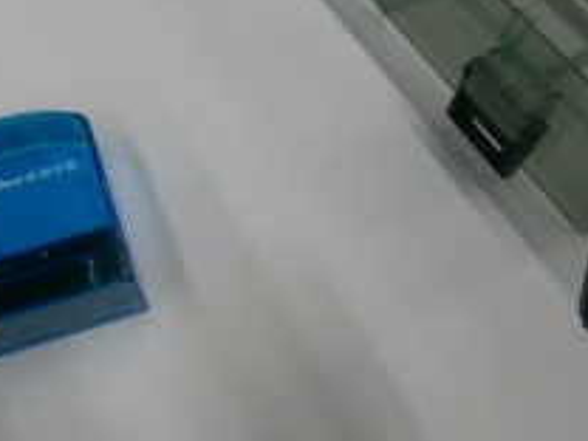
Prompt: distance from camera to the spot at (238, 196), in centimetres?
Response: Approximately 17.3 cm.

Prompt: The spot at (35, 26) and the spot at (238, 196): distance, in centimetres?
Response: Just about 9.5 cm.

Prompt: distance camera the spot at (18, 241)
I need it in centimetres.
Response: Somewhere near 14.2 cm.

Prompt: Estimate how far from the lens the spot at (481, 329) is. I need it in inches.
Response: The depth is 6.3 in.

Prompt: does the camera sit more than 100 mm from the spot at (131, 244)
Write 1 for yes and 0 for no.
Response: 1

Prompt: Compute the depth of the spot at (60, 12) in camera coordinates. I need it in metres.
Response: Around 0.201 m.

